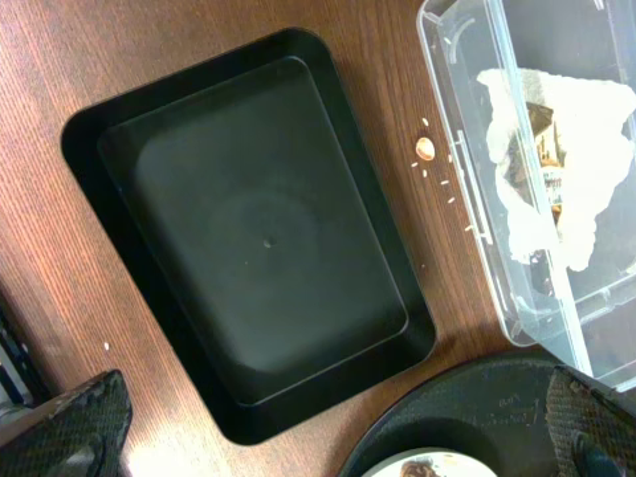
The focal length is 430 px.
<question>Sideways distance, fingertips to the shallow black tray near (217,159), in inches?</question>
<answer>3.7 inches left</answer>
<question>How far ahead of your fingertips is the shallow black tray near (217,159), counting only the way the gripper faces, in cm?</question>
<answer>25.1 centimetres</answer>
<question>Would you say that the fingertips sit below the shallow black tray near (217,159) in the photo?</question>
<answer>yes</answer>
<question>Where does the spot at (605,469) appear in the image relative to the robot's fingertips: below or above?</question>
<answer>below</answer>
